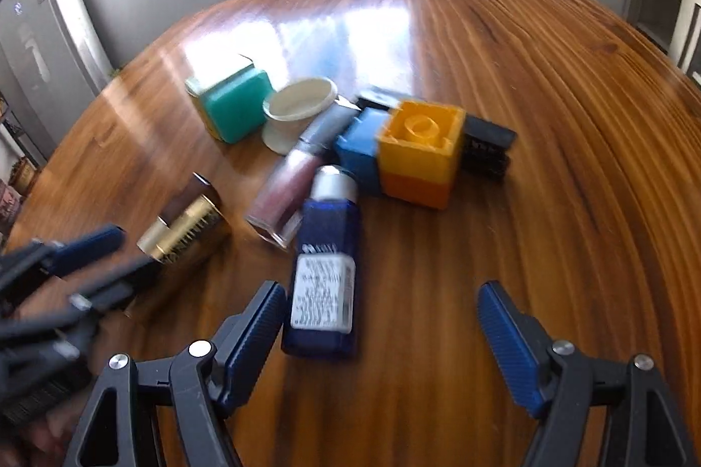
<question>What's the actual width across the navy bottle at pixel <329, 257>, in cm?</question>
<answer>Approximately 2.5 cm.</answer>
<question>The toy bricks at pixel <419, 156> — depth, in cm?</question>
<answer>Approximately 12.7 cm.</answer>
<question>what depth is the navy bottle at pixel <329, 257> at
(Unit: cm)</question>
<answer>Approximately 12.1 cm.</answer>
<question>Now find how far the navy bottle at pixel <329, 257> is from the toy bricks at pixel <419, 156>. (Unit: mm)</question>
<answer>Approximately 54 mm.</answer>
